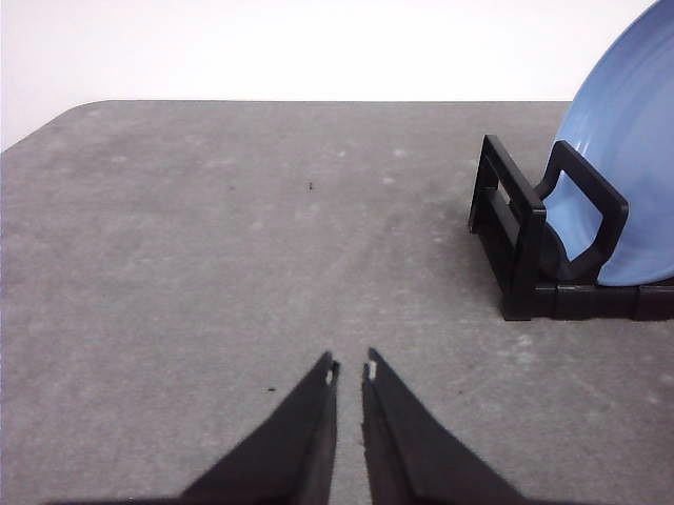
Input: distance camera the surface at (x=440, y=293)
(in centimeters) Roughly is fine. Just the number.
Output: 33
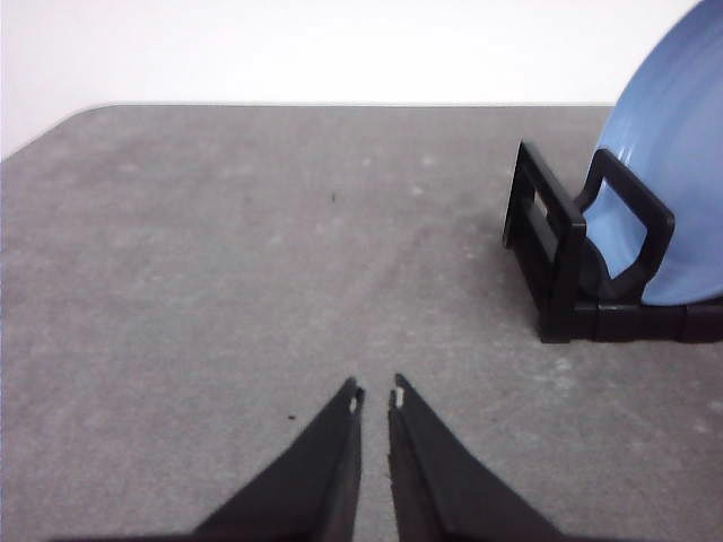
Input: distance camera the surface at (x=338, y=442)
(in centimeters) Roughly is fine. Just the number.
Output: 9
